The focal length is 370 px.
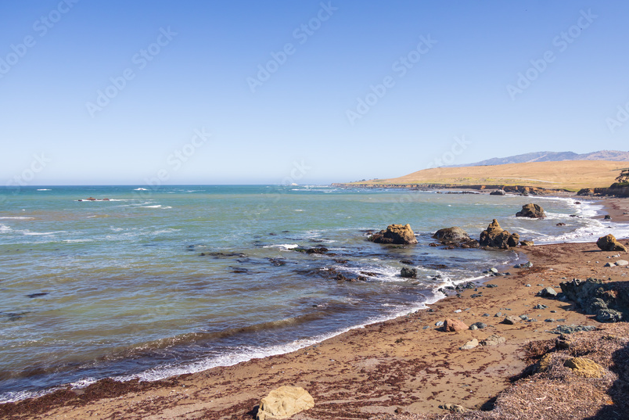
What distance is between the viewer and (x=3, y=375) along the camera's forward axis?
9829mm

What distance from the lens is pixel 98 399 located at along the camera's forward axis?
851cm

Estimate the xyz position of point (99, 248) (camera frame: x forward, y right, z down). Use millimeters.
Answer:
(26841, -15059, 2720)

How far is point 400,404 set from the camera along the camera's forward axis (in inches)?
286

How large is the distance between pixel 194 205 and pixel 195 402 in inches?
2743

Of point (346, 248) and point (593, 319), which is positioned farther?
point (346, 248)

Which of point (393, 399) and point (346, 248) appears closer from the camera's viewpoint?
point (393, 399)

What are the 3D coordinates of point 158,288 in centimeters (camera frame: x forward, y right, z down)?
(1697, -696, 353)

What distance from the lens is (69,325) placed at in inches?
505

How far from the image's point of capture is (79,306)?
14744 millimetres

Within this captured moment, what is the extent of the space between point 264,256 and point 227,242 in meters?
6.42

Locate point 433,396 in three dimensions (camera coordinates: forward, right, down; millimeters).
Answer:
(7451, 2477, 3865)

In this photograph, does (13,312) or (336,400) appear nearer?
(336,400)

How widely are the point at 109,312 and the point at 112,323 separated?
1.25m

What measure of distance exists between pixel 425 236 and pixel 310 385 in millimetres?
25413

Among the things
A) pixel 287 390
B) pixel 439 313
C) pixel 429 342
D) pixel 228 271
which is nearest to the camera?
pixel 287 390

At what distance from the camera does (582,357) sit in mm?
6849

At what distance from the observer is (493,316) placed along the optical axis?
1259 centimetres

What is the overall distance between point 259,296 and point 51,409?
27.4 ft

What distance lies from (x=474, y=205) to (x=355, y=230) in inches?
1574

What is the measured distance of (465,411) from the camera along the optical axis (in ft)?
20.2

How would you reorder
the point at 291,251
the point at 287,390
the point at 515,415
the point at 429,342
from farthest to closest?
1. the point at 291,251
2. the point at 429,342
3. the point at 287,390
4. the point at 515,415

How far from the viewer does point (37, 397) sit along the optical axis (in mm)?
8731
